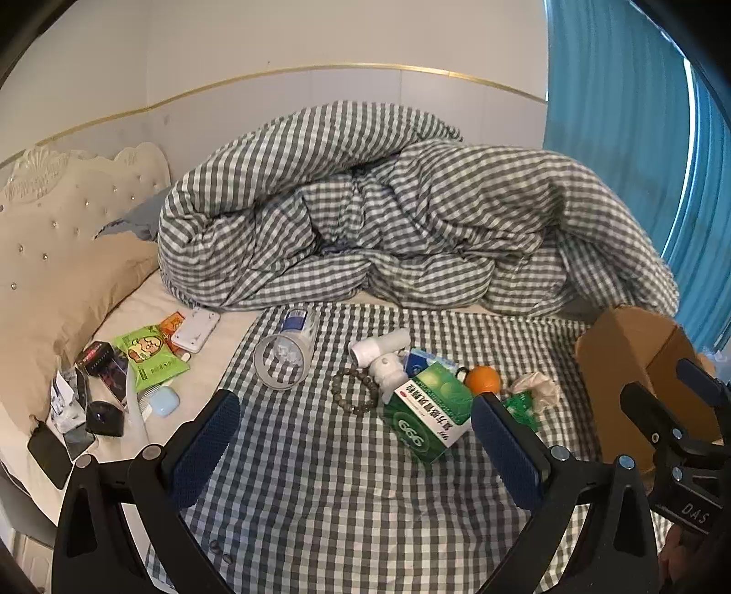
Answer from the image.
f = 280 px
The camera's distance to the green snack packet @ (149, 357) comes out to 38.1 centimeters.
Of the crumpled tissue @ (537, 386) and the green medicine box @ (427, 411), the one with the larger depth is the crumpled tissue.
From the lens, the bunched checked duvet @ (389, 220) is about 50.2 centimeters away.
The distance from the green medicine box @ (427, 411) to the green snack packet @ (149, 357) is 44.0 centimeters.
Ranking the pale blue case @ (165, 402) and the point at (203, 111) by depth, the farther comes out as the point at (203, 111).
